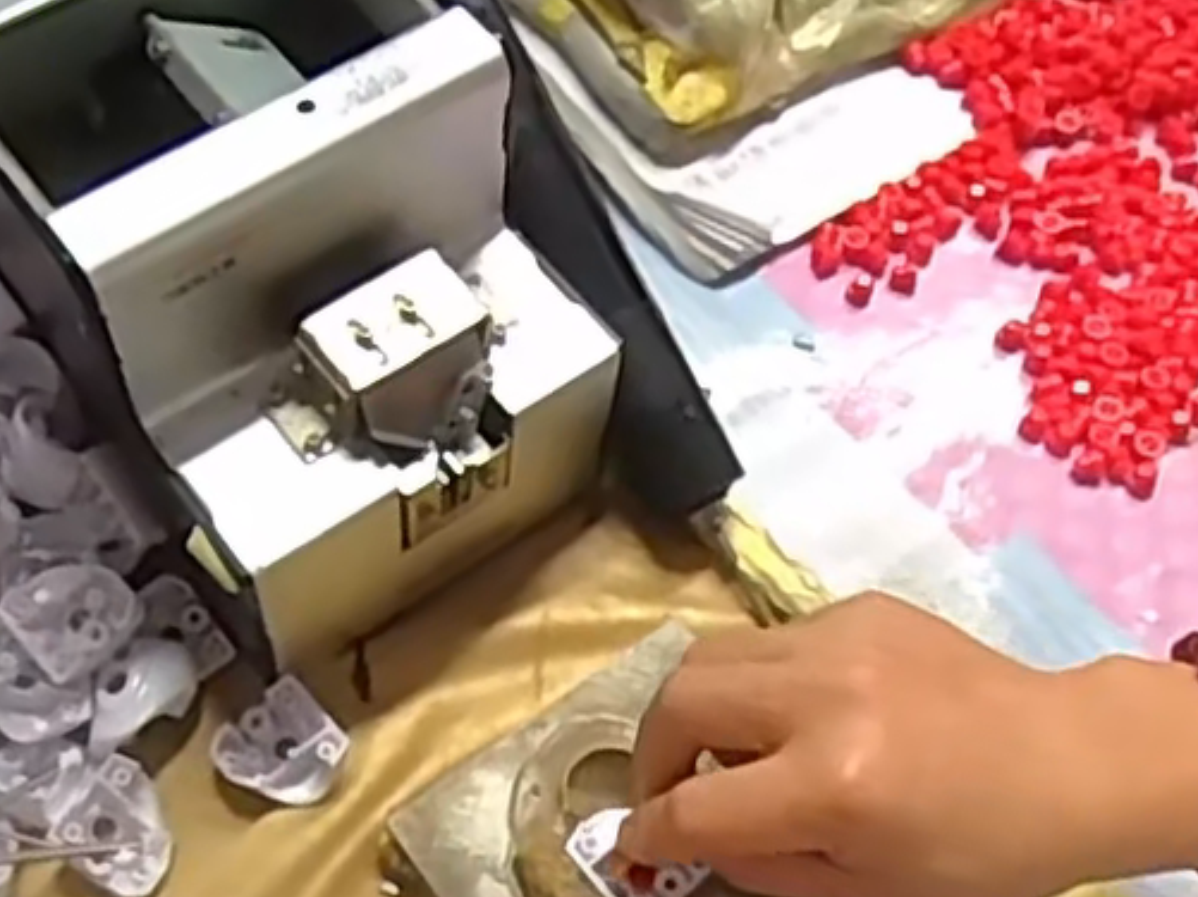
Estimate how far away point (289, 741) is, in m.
0.408
